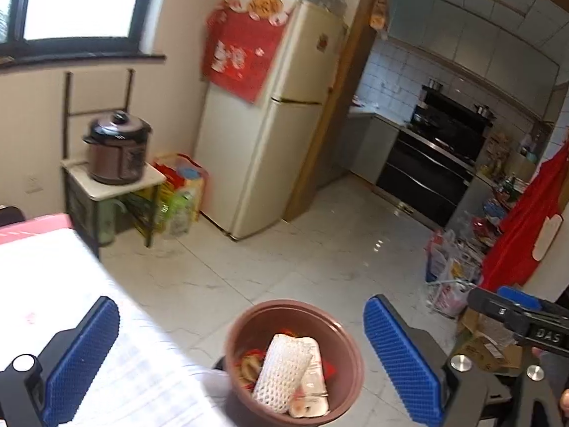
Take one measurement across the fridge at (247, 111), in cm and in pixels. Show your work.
Real span ≈ 66.7 cm
Opposite edges: (206, 95), (313, 136)
Span in the image = √((313 − 206)² + (136 − 95)²) = 115 px
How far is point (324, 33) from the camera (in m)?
1.289
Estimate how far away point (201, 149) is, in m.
1.796
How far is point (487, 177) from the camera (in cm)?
231.1
